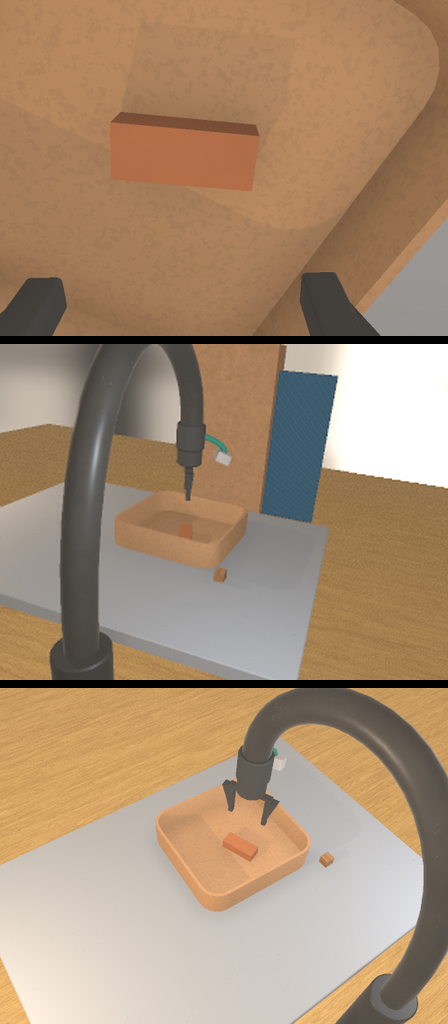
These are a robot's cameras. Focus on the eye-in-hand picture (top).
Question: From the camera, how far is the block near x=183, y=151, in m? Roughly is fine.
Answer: 0.20 m.

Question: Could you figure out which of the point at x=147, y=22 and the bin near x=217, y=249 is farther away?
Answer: The bin near x=217, y=249.

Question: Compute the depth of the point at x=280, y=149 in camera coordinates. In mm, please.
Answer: 221 mm.

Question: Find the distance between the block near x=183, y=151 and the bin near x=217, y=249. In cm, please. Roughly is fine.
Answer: 8 cm.

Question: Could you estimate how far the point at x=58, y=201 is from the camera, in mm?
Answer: 231 mm.

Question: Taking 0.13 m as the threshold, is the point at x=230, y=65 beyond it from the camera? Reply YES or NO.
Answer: YES.

